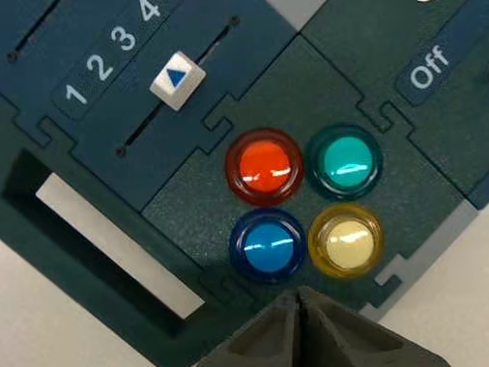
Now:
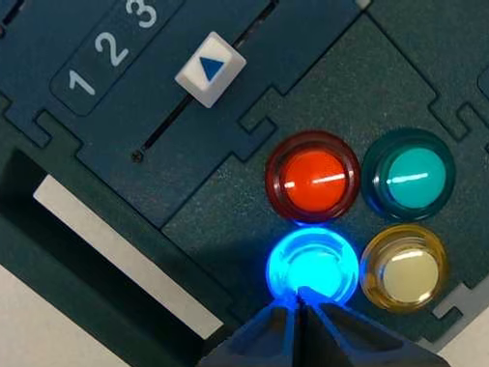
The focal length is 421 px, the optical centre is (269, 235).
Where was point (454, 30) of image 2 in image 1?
[372, 45]
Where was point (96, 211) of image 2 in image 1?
[86, 197]
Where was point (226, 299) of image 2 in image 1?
[196, 270]
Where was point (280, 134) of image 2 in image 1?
[236, 131]
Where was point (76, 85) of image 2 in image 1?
[72, 96]
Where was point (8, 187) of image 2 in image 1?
[15, 183]
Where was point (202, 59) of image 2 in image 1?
[169, 70]
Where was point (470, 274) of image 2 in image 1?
[404, 246]
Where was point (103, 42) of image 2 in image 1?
[93, 62]
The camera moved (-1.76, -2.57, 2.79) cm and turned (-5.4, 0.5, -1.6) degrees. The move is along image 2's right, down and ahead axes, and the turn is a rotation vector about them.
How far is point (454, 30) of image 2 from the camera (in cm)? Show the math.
In image 1: (372, 45)
Lens distortion: small
Without the rotation = (372, 45) rotated by (5.4, -0.5, 1.6) degrees = (379, -1)
Disparity in x = 379 - 454 = -75 px
Pixels from centre = 379 - 269 = 110 px
Depth = (focal length * move right - pixels from centre * move ahead) / disparity = (421 * (-1.76) - 110 * 2.79) / (-75) = (-740.96 - 306.9) / (-75) = -1047.86 / (-75) = 14.0 cm
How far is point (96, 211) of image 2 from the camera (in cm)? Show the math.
In image 1: (86, 197)
Lens distortion: small
Without the rotation = (86, 197) rotated by (5.4, -0.5, 1.6) degrees = (81, 151)
Disparity in y = 151 - 211 = -60 px
Pixels from centre = 151 - 235 = -84 px
Depth = (focal length * move down - pixels from centre * move ahead) / disparity = (421 * (-2.57) - (-84) * 2.79) / (-60) = (-1081.97 - (-234.36)) / (-60) = -847.61 / (-60) = 14.1 cm
